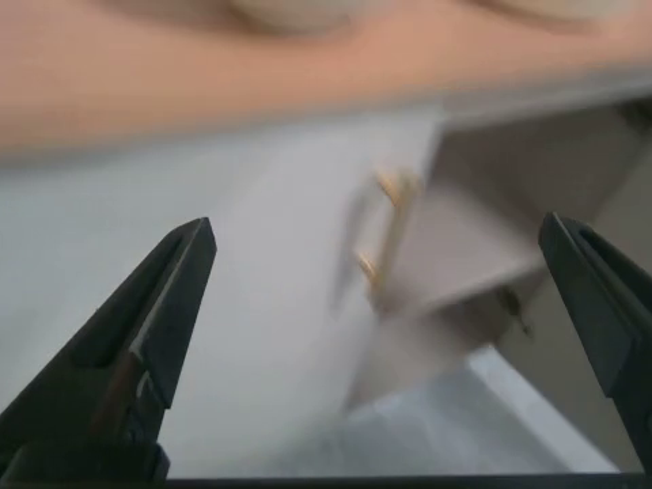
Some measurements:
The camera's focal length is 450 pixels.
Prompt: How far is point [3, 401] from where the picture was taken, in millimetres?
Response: 270 millimetres from the camera.

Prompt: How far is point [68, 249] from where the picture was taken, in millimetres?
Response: 214 millimetres from the camera.

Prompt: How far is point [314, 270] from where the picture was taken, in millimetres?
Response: 328 millimetres from the camera.

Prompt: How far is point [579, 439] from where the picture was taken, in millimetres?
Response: 891 millimetres from the camera.

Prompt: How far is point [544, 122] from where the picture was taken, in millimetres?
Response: 674 millimetres from the camera.

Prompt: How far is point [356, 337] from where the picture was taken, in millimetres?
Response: 477 millimetres from the camera.

